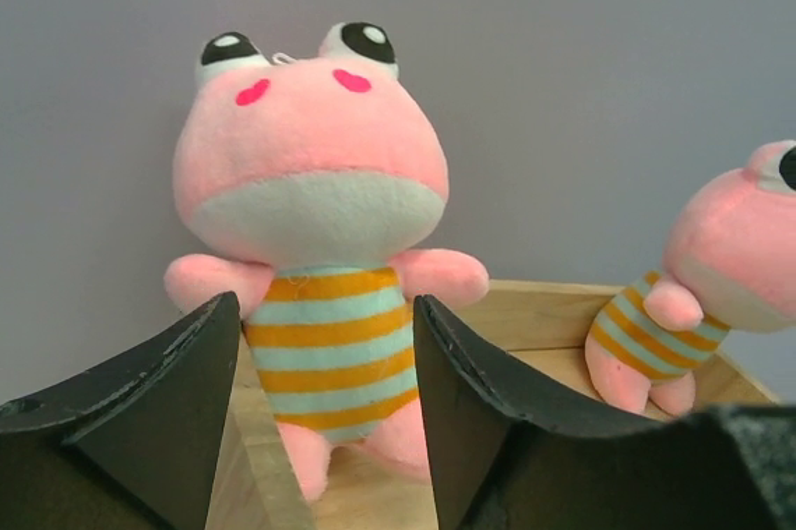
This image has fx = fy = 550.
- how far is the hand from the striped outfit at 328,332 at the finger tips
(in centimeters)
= 7.2
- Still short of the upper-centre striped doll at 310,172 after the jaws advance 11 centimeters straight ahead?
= no
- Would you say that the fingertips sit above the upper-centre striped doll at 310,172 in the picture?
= no
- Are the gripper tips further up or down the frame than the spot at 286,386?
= up
